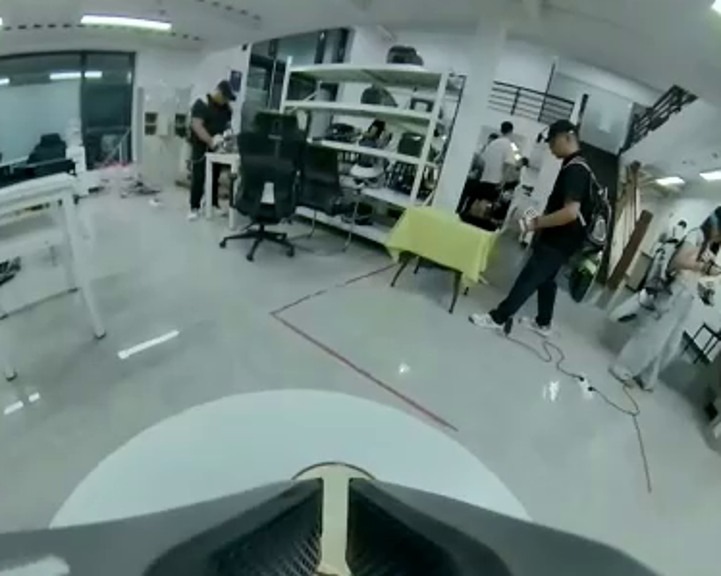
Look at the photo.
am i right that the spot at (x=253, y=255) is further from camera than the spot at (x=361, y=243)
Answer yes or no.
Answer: no
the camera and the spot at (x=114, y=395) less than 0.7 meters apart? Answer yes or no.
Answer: no
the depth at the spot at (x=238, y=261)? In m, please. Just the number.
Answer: 2.52
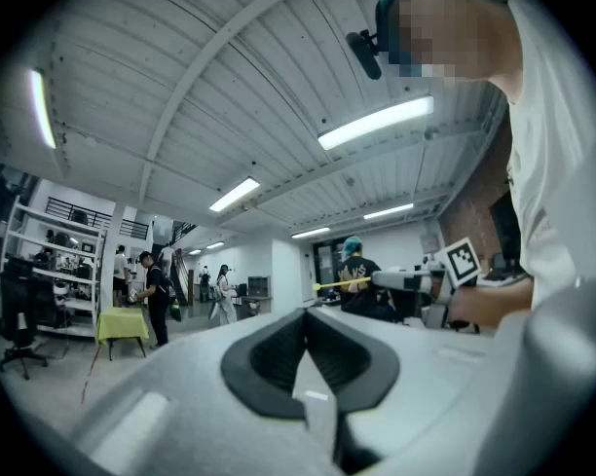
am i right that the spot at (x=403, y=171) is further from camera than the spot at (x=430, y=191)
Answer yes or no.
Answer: no
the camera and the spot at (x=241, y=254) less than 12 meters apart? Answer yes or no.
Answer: yes
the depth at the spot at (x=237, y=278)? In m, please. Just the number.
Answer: 4.77
